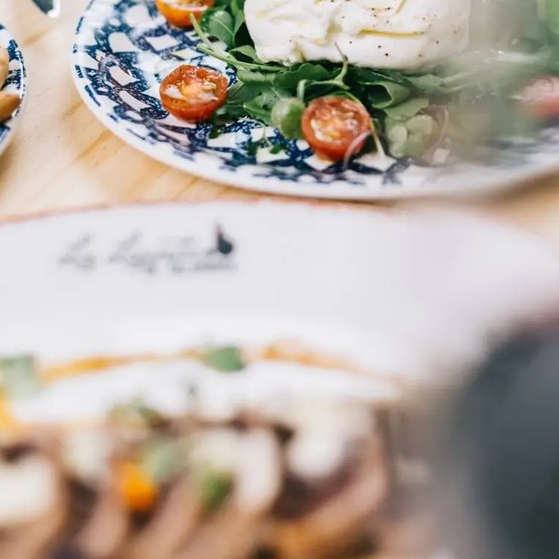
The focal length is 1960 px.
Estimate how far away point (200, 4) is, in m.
0.845
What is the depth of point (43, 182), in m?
0.769
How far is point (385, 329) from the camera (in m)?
0.644
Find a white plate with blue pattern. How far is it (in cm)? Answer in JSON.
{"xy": [285, 164], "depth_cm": 74.4}
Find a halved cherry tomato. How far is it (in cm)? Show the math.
Position in the image: (336, 128)
Edges: (301, 121), (370, 133)
Apparent size = √((370 - 301)² + (133 - 121)²) = 70 px
True size ≈ 2.7 cm
Distance from the camera = focal length × true size / apparent size = 1960 × 2.7 / 70 = 75.6 cm
